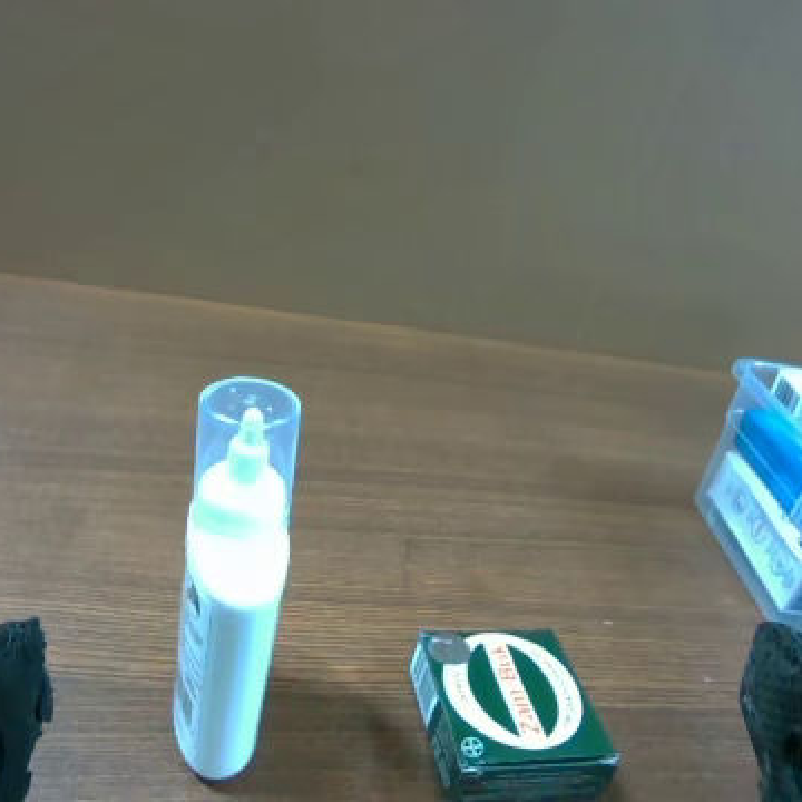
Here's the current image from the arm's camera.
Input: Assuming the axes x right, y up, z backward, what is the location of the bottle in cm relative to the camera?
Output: -4.1, -0.6, -19.4
